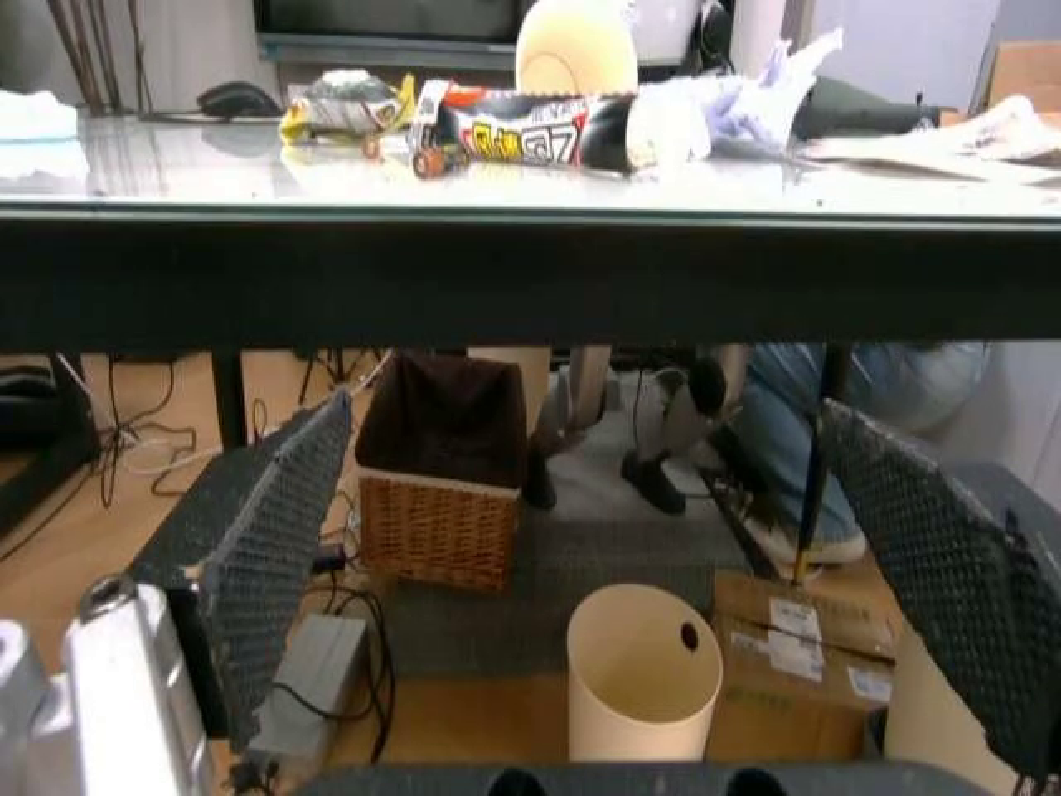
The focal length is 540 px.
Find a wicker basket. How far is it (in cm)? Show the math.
Position in the image: (428, 529)
Opposite edges: (361, 519), (512, 541)
Apparent size = √((512 − 361)² + (541 − 519)²) = 153 px
Physical size ≈ 29.6 cm
Distance from the camera = focal length × physical size ÷ apparent size = 540 × 29.6 ÷ 153 = 104.5 cm
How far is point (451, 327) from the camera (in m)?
0.225
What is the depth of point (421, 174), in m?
0.255
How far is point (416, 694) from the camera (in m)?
1.048
